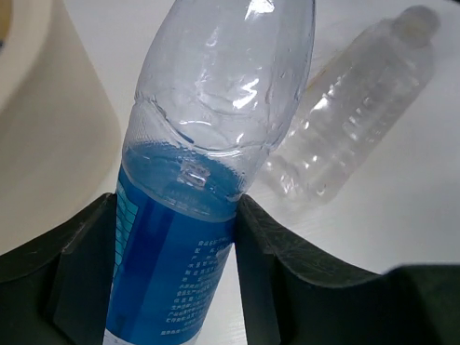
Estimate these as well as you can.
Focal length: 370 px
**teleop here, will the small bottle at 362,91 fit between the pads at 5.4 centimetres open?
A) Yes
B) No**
B

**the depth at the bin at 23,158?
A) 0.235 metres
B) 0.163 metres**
B

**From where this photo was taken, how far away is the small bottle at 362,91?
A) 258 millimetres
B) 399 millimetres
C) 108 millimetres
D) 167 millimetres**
B

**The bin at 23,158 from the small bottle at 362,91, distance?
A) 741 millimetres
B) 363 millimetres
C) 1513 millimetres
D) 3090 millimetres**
B

